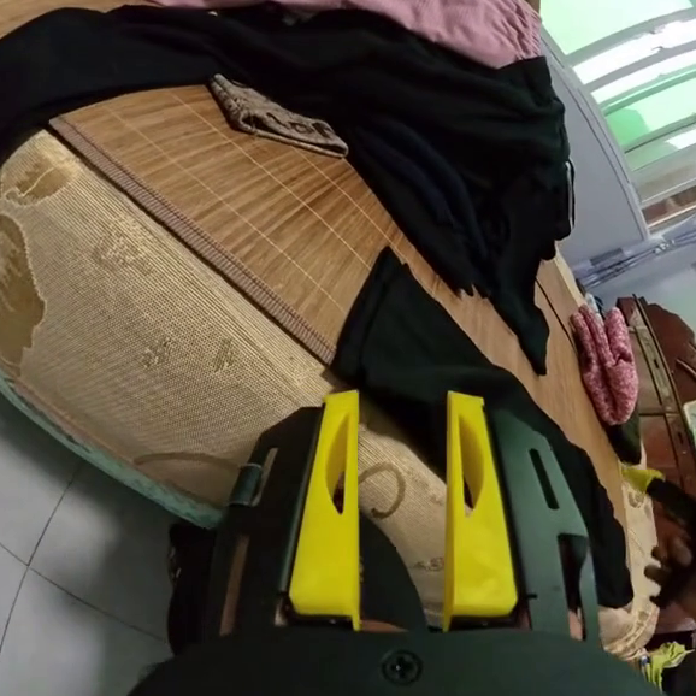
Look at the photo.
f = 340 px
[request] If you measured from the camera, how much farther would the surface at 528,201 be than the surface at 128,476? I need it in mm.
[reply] 299
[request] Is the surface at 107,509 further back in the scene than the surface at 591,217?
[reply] no
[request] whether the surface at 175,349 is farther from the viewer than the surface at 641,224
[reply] no
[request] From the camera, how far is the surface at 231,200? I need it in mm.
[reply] 316
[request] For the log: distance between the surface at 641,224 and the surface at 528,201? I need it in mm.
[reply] 3621
